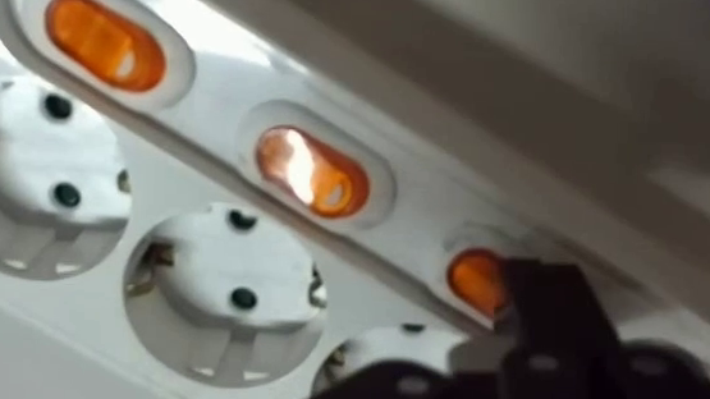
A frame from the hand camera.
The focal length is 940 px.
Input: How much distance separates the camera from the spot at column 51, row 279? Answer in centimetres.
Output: 18.3 cm
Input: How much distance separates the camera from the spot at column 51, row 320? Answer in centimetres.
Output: 18.5 cm
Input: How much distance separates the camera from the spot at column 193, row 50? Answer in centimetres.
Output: 16.4 cm
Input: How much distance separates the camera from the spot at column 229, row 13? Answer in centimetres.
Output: 16.3 cm
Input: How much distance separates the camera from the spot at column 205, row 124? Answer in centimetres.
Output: 17.0 cm
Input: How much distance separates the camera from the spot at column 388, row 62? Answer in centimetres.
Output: 19.9 cm
